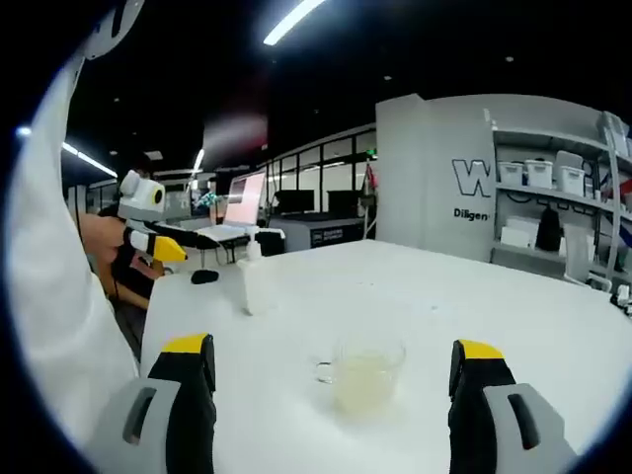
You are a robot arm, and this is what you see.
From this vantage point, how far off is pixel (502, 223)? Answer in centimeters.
180.3 cm

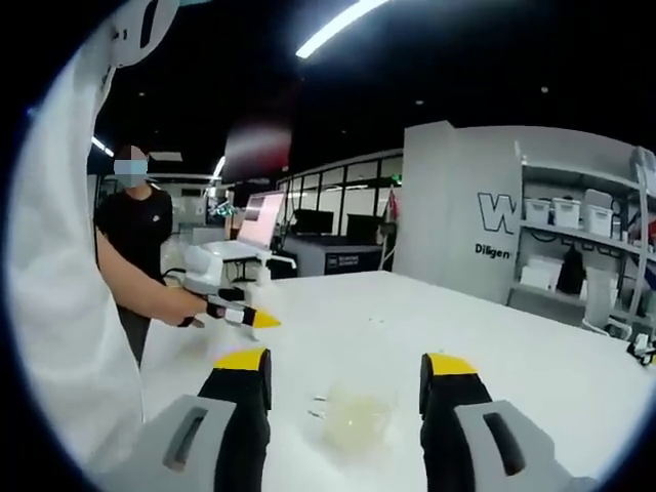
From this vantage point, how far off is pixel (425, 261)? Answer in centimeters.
275.6 cm

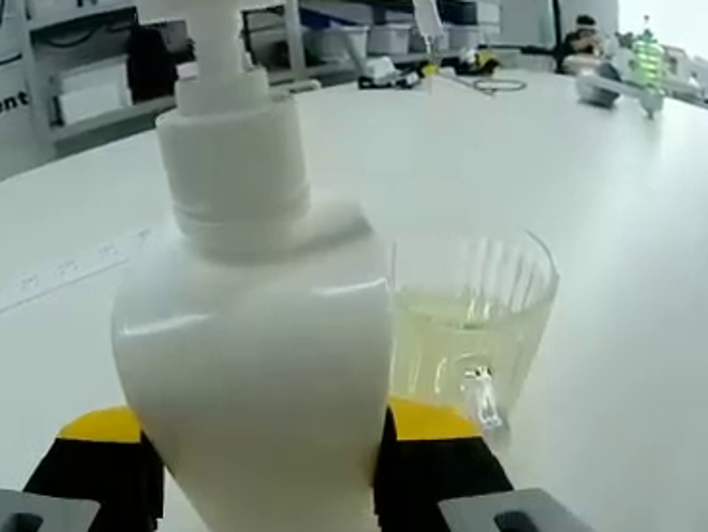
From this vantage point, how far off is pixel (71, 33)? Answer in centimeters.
169.7 cm

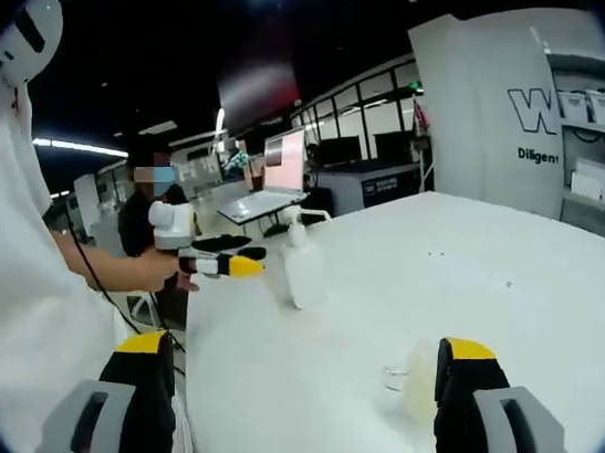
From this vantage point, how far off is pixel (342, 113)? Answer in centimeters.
458.3 cm

